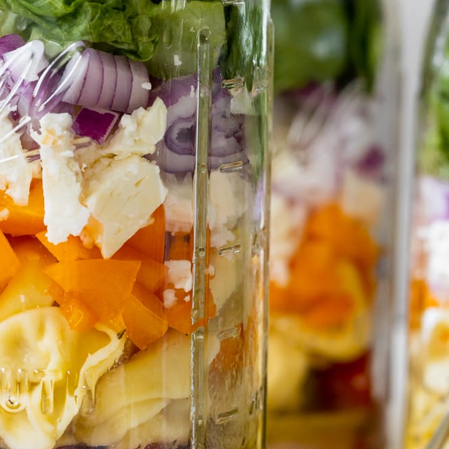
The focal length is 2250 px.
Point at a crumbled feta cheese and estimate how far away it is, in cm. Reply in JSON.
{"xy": [60, 178], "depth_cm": 41.8}
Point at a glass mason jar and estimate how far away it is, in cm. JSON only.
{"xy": [26, 214], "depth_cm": 42.0}
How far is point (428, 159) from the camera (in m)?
0.543
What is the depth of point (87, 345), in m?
0.423
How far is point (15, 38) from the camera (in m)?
0.418
